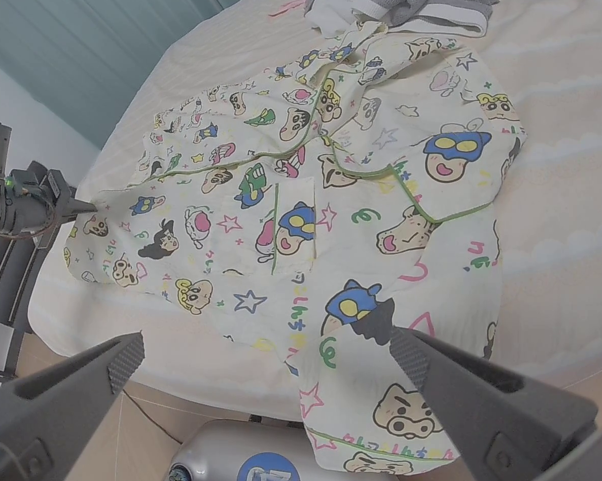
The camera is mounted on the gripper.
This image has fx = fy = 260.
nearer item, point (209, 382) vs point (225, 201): Point (209, 382).
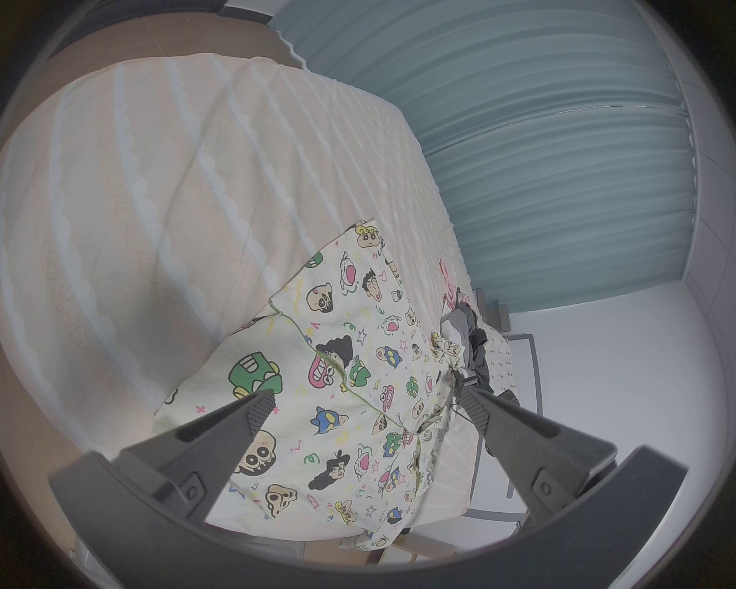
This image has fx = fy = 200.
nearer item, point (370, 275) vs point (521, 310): Point (370, 275).
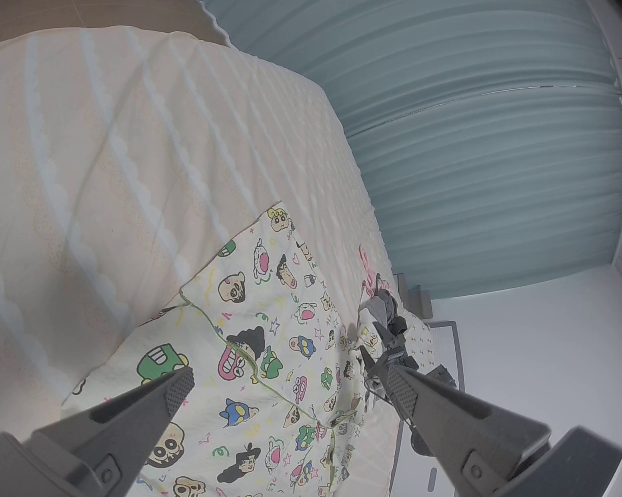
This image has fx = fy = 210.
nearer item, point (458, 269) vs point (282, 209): Point (282, 209).
